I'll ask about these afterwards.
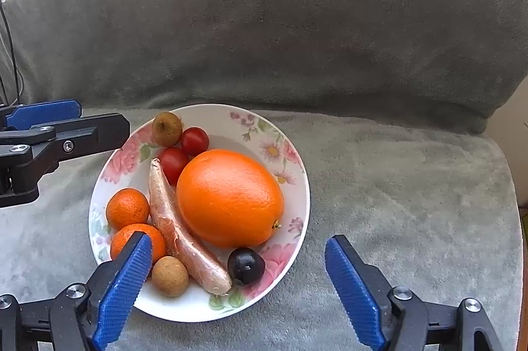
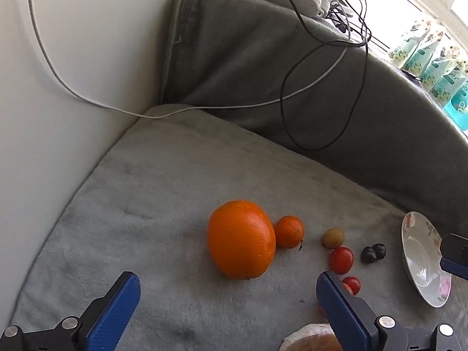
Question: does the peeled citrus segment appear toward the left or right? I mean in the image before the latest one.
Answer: left

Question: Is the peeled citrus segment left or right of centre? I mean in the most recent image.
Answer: right

